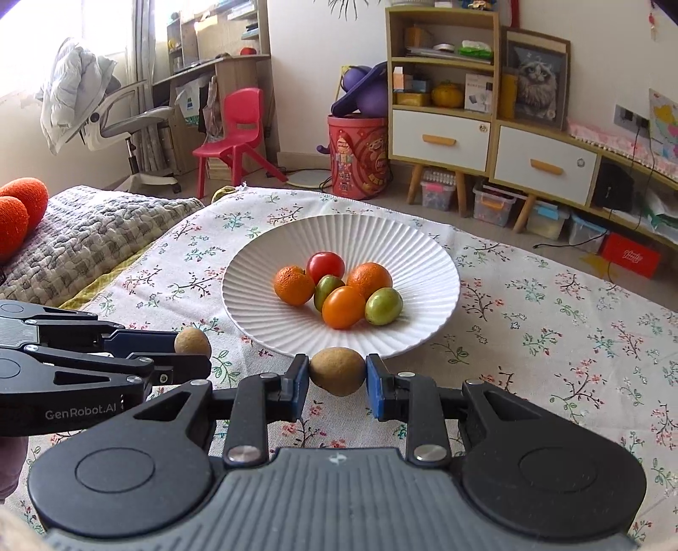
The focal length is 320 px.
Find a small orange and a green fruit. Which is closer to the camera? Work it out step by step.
Small orange: pixel (293, 285), depth ≈ 26.6 cm
Green fruit: pixel (384, 304), depth ≈ 24.1 cm
Comparison: 24.1 < 26.6
Answer: green fruit
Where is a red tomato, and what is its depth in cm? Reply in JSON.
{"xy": [323, 262], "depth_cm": 29.7}
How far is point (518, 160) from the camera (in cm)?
87.2
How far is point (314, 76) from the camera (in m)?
1.31
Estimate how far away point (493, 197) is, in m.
1.04
